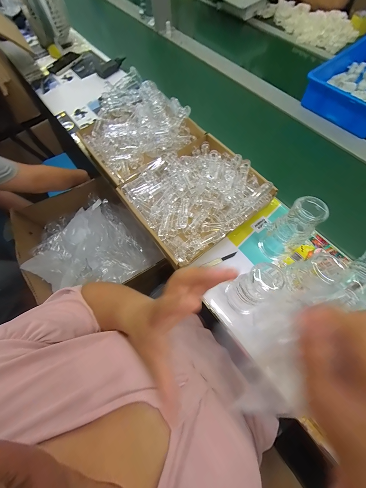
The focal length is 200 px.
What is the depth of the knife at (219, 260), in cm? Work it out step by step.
Edges: (204, 266), (237, 252)
Real size across the view ≈ 8.6 cm
Apparent size = sqrt((237 - 204)^2 + (266 - 252)^2) = 36 px
Depth = focal length * real size / apparent size = 200 * 8.6 / 36 = 47.8 cm
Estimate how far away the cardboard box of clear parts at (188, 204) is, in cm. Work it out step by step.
Edges: (154, 232), (247, 159)
Real size across the view ≈ 30.8 cm
Apparent size = sqrt((247 - 154)^2 + (232 - 159)^2) = 118 px
Depth = focal length * real size / apparent size = 200 * 30.8 / 118 = 52.2 cm
